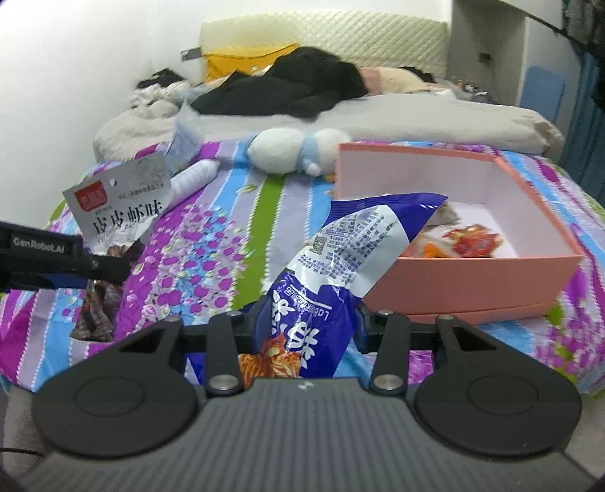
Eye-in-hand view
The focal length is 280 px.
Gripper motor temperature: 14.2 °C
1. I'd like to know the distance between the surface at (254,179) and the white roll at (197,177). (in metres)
The straight-line distance between the surface at (254,179) and the white roll at (197,177) is 0.13 m.
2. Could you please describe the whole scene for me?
A black gripper holds a blue and white snack packet in front of a colorful cloth-covered surface. An open pink box with some packets inside sits on the right, and another packet is on the left near a white roll. Behind them is a bed with rumpled bedding and a pale headboard.
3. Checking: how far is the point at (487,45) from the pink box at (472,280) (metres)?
The point at (487,45) and the pink box at (472,280) sit about 2.33 m from each other.
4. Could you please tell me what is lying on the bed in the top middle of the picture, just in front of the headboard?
It is a bundle of black fabric.
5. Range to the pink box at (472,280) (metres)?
The z-distance from the camera to the pink box at (472,280) is 0.26 m.
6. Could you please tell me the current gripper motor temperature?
14.2 °C
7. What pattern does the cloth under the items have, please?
Colorful stripes with flowers
